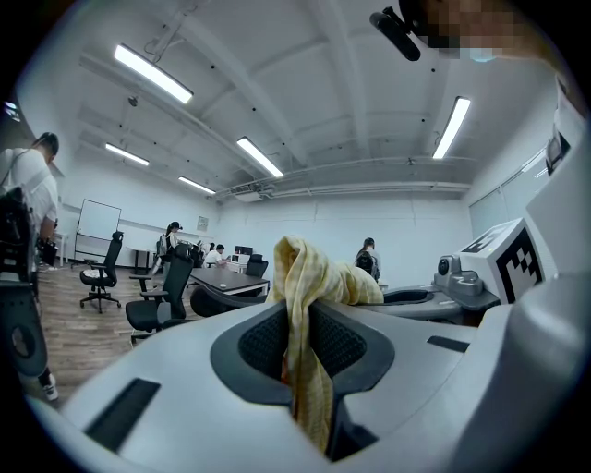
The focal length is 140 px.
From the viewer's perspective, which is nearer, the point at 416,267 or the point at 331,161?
the point at 416,267

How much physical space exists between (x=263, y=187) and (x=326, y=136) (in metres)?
2.462

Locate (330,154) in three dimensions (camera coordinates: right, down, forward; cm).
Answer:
(94.9, -224.6, 353.0)

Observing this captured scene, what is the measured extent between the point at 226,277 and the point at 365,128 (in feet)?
12.976

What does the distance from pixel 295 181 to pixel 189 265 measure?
4.031 meters

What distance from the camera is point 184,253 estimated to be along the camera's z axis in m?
1.279

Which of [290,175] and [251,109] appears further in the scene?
[290,175]

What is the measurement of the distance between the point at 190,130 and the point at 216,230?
15.292ft

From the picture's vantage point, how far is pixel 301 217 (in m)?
4.342

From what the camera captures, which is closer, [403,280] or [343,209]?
[403,280]

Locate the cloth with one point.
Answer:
[309,369]

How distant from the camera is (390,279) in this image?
2.992 meters

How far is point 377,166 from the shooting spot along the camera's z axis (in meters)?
3.481

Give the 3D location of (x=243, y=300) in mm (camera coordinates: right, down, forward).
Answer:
(-156, 195, 374)

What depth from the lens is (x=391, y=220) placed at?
126.38 inches

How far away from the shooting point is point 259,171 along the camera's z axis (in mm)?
4233

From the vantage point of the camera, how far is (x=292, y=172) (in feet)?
11.342

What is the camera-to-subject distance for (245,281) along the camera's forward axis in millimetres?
1849
